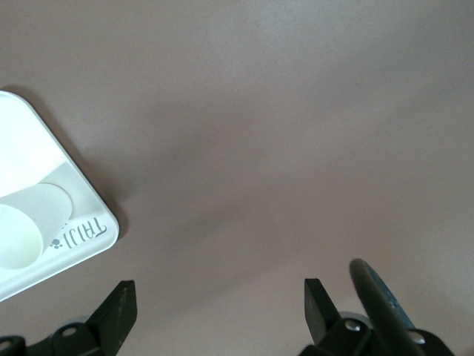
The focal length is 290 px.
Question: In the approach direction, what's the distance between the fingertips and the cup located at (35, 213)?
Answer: about 12.8 cm

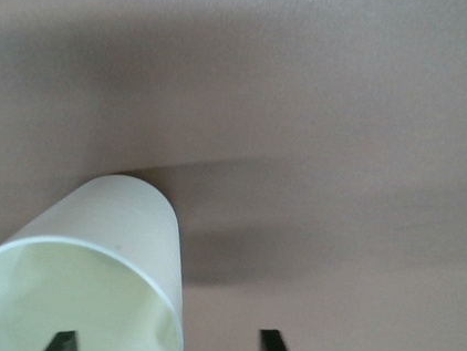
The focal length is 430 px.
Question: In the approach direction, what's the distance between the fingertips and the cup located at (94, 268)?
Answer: about 4.6 cm

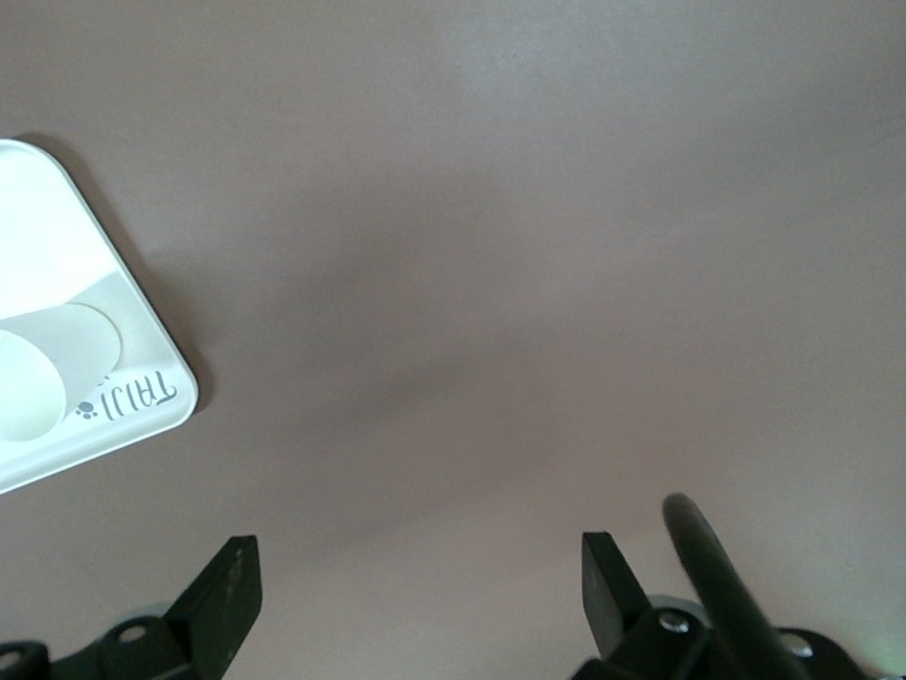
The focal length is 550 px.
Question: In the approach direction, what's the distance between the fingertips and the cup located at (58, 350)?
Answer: about 17.3 cm

